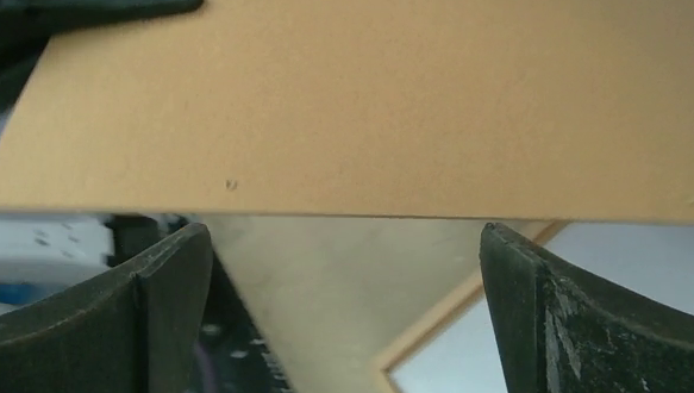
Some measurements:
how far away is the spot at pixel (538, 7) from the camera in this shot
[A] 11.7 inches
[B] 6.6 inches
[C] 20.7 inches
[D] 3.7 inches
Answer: A
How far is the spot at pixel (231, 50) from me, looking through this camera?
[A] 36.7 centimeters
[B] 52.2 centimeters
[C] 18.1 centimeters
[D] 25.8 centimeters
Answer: D
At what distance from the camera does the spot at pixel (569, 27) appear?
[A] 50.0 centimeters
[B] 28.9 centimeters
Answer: B
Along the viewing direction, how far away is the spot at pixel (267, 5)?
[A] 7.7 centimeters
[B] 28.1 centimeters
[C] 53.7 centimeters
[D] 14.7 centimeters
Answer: B
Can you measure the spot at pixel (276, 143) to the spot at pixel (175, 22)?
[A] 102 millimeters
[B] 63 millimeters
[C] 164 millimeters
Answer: A
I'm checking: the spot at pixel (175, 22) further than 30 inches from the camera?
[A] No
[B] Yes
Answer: A
